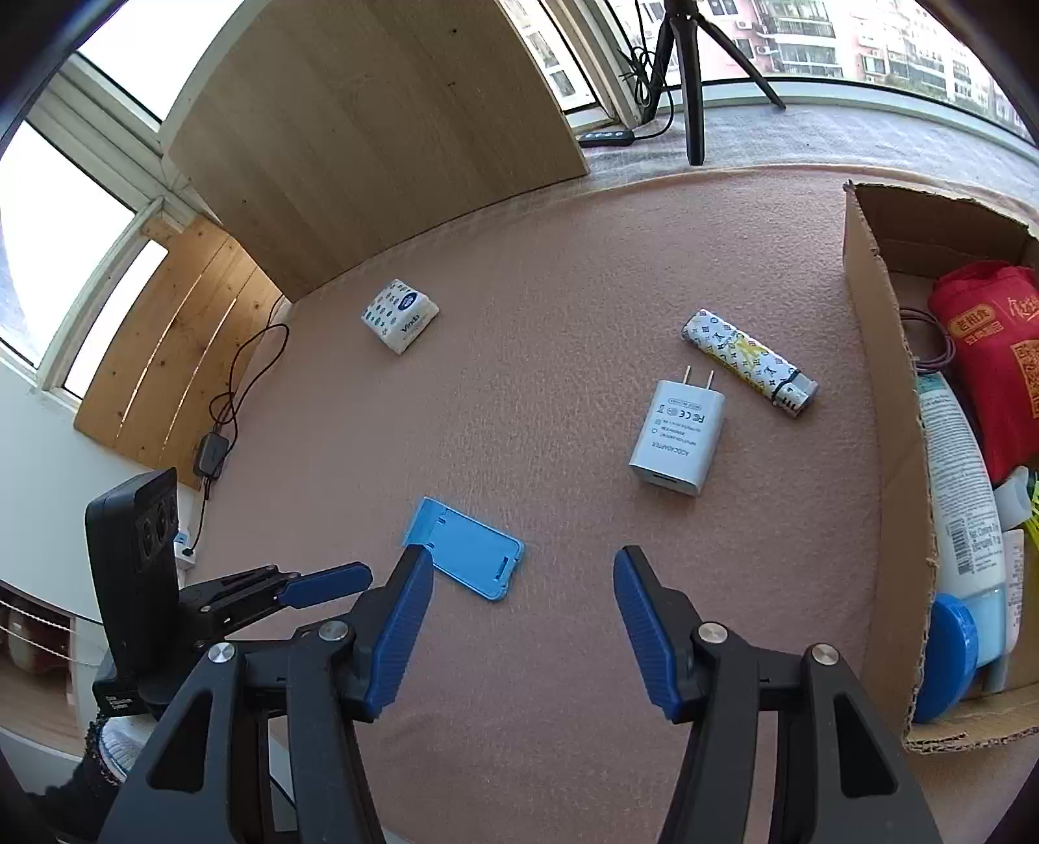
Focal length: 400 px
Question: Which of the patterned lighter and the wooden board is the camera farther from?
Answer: The wooden board

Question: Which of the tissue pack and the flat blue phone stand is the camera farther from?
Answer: The tissue pack

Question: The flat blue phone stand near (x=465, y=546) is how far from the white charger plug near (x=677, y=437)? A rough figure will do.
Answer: 5 in

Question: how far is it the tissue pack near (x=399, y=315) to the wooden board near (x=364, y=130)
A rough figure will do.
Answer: 10 in

